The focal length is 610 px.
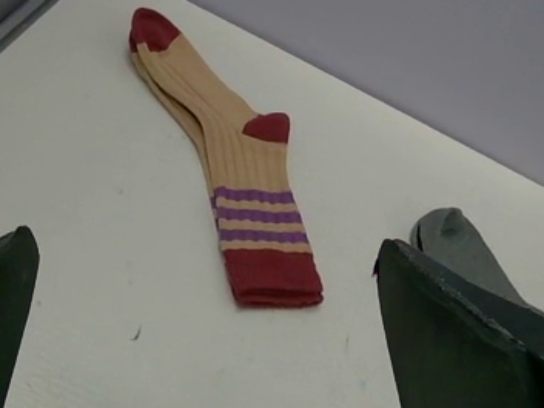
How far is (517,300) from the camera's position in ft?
1.896

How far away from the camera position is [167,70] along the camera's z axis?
1.843 ft

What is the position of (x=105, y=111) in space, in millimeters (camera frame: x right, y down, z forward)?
(-147, -82, 521)

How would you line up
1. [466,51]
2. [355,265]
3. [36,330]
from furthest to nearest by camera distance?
[466,51], [355,265], [36,330]

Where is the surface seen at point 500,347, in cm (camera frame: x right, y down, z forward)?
(3.1, 2.0, 8.5)

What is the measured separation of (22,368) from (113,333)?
0.206 ft

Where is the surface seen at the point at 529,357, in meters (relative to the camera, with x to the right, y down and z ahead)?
(0.033, 0.020, 0.080)

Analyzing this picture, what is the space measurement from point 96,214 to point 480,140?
448 mm

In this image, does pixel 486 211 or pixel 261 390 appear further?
pixel 486 211

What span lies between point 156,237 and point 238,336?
9.8 cm

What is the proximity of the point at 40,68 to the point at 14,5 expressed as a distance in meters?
0.127

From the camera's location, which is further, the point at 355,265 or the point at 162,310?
the point at 355,265

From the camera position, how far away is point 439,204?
623 millimetres

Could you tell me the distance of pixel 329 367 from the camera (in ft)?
1.515

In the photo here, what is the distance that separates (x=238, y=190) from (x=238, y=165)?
0.087ft

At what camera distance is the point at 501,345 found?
8.5 cm

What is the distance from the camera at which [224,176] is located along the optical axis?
0.517m

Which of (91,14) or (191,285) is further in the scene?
(91,14)

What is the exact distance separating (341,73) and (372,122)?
2.76 inches

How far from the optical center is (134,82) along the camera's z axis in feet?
1.822

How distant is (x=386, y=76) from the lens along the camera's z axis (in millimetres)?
669

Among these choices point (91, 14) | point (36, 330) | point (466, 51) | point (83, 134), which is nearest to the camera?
point (36, 330)

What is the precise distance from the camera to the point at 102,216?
1.505 feet
